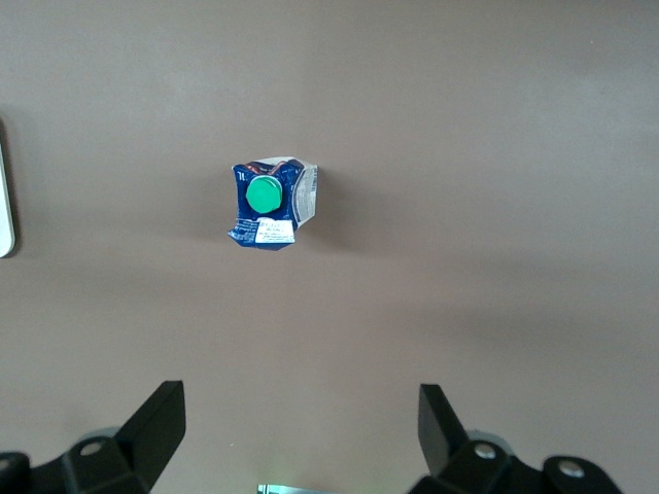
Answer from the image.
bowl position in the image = Not found
true distance the spot at pixel (x=98, y=201) to the spot at pixel (x=230, y=120) (cm) = 23
carton (x, y) = (x=271, y=202)
